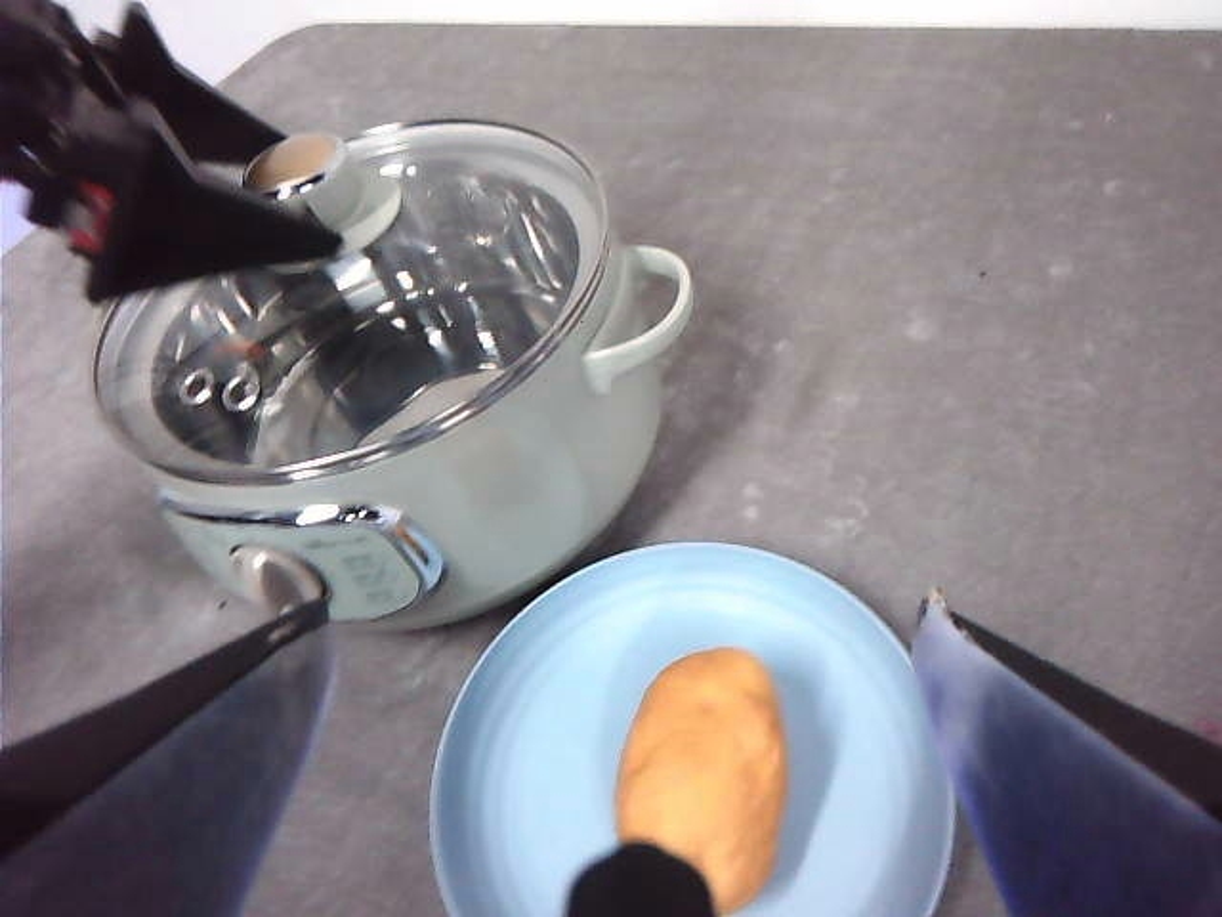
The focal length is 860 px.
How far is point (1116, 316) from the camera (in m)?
0.461
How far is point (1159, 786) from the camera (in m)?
0.082
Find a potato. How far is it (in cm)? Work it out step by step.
Position in the image: (703, 767)
Edges: (689, 863), (725, 648)
Size in pixels = sqrt((725 - 689)^2 + (863 - 648)^2) = 218 px
Actual size ≈ 7.6 cm
Depth = focal length * actual size / size in pixels = 860 * 7.6 / 218 = 30.0 cm
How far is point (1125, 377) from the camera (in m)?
0.435
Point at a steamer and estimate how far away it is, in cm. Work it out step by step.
Position in the image: (554, 461)
Edges: (204, 569), (597, 176)
Size in pixels = sqrt((597 - 204)^2 + (569 - 176)^2) = 556 px
Actual size ≈ 24.6 cm
Depth = focal length * actual size / size in pixels = 860 * 24.6 / 556 = 38.1 cm
